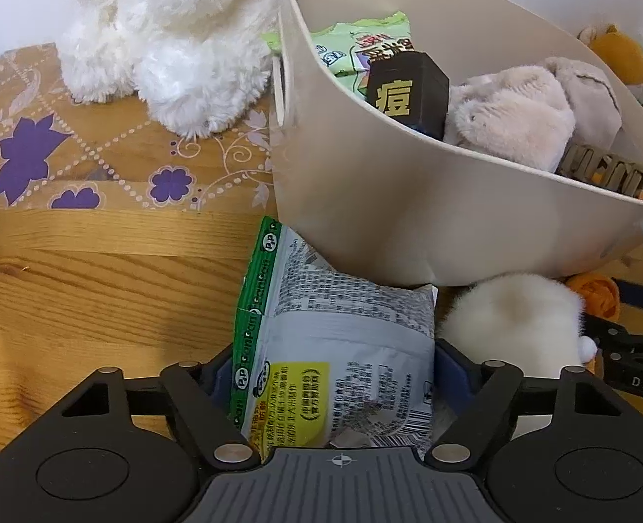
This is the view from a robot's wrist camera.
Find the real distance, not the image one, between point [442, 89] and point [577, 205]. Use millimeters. Best guess: 93 millimeters.
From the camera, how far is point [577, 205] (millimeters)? Close to 106 millimeters.
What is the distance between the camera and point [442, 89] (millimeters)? Point [442, 89] sits about 164 millimeters away.
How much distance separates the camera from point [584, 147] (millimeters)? The camera is 188 millimeters from point [584, 147].
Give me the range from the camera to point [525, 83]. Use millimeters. Maybe 124 millimeters.
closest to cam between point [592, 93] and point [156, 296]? Looks like point [156, 296].
